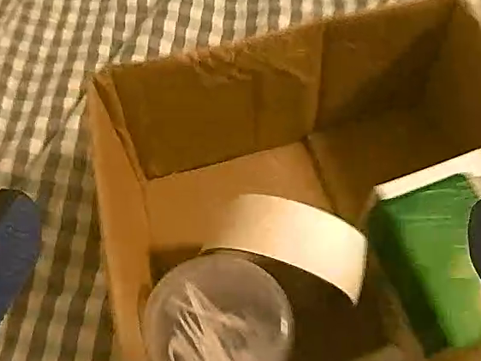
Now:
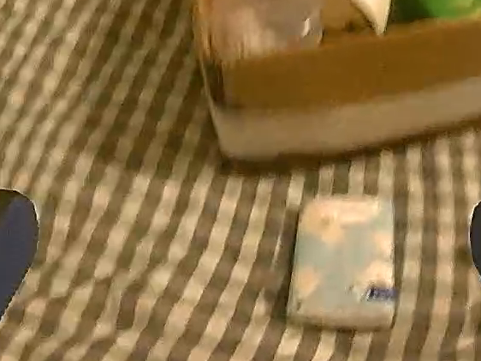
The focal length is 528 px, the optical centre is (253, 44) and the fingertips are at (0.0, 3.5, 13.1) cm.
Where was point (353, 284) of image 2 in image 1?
out of view
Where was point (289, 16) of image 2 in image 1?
[246, 325]
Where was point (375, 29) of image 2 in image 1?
[351, 305]
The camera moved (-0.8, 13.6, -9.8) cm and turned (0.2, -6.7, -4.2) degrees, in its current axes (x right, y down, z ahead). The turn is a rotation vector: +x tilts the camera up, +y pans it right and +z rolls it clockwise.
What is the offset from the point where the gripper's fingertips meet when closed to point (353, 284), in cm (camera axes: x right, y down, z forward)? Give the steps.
Match in image 1: out of view, so can't triangulate
Estimated depth ≈ 23.7 cm
Right of the camera ≈ 4.9 cm
Down from the camera ≈ 11.7 cm
From the fingertips = (right, down, depth) − fingertips = (4.9, 11.7, 23.7) − (0.0, 3.5, 13.1) = (4.9, 8.2, 10.6) cm
If I closed now, would that point be between the fingertips? no
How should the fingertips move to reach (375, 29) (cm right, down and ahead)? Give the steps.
Match in image 1: (351, 305)
Lens distortion: too large to triangulate
Estimated depth ≈ 29.8 cm
Right of the camera = (x − centre x) × depth ÷ focal length = (375 − 253) × 29.8 ÷ 528 = 6.9 cm
Down from the camera = (y − centre y) × depth ÷ focal length = (29 − 44) × 29.8 ÷ 528 = -0.8 cm
From the fingertips = (right, down, depth) − fingertips = (6.9, -0.8, 29.8) − (0.0, 3.5, 13.1) = (6.9, -4.3, 16.7) cm
If I closed now, would that point be between the fingertips? no
